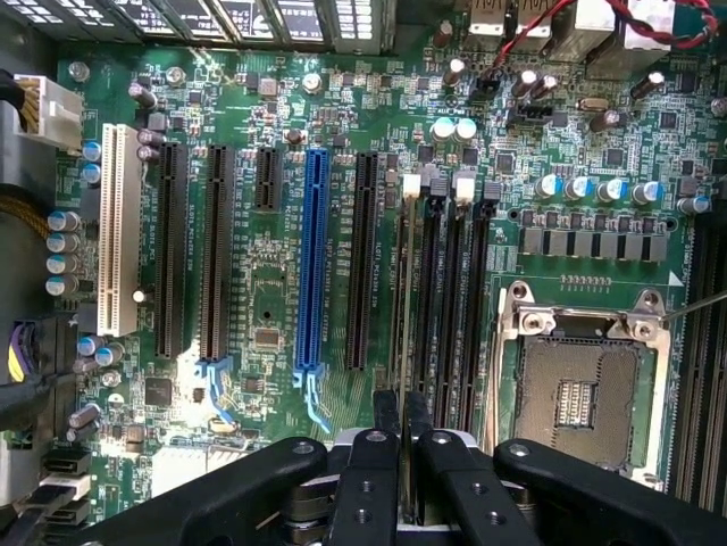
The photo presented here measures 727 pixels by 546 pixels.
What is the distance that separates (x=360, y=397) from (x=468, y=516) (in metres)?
0.120

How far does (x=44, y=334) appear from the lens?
17.5cm

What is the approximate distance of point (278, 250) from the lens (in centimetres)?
19.1

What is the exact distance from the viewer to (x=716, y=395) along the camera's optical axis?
0.189m

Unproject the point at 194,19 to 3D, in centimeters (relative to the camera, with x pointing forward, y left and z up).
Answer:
(18.4, 7.0, 10.8)

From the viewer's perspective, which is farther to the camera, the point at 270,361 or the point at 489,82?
the point at 270,361

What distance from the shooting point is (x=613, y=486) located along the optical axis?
0.088 metres

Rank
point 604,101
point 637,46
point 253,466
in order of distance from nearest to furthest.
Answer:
1. point 253,466
2. point 637,46
3. point 604,101

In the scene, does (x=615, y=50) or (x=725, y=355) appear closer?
(x=615, y=50)

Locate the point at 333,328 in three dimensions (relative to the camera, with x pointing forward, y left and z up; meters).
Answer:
(0.192, 0.012, -0.021)

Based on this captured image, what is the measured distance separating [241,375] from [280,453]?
3.92 inches

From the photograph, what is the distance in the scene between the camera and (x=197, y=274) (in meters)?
0.191

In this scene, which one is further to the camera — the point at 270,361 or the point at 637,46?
the point at 270,361

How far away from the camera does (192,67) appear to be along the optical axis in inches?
7.36

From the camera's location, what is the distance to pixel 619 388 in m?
0.190

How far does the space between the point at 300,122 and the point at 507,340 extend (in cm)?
12.8

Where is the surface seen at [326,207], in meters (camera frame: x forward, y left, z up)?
(0.186, 0.015, 0.029)

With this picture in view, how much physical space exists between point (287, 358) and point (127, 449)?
8.2 cm

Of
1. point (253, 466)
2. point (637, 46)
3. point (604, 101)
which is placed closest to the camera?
point (253, 466)

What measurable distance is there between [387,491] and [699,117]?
199 millimetres

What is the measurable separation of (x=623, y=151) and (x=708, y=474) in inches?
5.67

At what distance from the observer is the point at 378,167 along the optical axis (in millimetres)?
188

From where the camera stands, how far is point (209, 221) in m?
0.183
